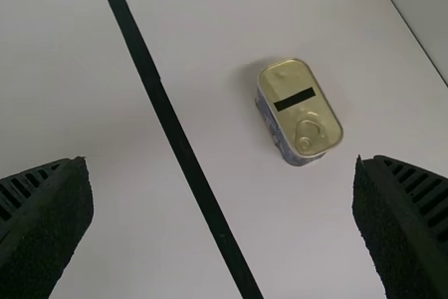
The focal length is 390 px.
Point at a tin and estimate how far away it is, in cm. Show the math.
Pixel: (299, 116)
Edge pixels: (270, 65), (320, 158)
Apparent size = sqrt((320 - 270)**2 + (158 - 65)**2) = 106 px
Physical size ~ 10.4 cm
Depth = focal length * physical size / apparent size = 390 * 10.4 / 106 = 38.3 cm
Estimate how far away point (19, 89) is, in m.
0.40
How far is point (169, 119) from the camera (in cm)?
41.0
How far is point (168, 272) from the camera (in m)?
0.36
